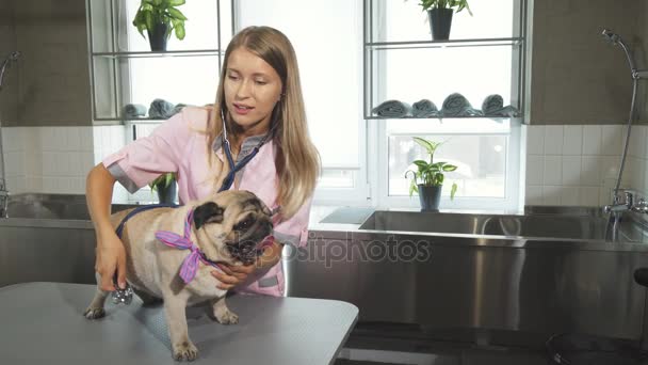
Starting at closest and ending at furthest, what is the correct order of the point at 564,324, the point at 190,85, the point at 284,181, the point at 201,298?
1. the point at 201,298
2. the point at 284,181
3. the point at 564,324
4. the point at 190,85

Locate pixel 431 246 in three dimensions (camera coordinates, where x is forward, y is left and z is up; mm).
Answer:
(2674, -450, -267)

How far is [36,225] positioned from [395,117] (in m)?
1.84

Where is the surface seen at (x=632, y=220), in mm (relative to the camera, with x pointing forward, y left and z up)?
(2848, -1382, -169)

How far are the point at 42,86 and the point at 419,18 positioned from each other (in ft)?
7.08

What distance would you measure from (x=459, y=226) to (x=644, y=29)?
1217mm

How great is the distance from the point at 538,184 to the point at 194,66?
77.1 inches

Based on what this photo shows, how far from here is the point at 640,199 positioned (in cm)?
274

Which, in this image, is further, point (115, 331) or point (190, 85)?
point (190, 85)

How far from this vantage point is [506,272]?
2627 millimetres

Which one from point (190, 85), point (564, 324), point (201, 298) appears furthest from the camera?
point (190, 85)

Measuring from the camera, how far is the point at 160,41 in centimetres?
342

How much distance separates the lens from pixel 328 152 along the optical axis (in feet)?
12.0

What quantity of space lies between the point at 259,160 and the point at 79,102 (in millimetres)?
2404

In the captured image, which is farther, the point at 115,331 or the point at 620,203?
the point at 620,203

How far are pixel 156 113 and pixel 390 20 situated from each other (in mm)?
1358

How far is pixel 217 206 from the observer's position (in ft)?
4.00

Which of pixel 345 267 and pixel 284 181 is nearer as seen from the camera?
pixel 284 181

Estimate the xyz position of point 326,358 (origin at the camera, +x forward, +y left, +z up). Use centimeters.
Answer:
(125, -1, -34)

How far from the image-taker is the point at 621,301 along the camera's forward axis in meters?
2.54

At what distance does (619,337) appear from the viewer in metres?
2.54

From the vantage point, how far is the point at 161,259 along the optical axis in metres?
1.25

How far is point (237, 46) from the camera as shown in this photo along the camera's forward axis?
1.42m
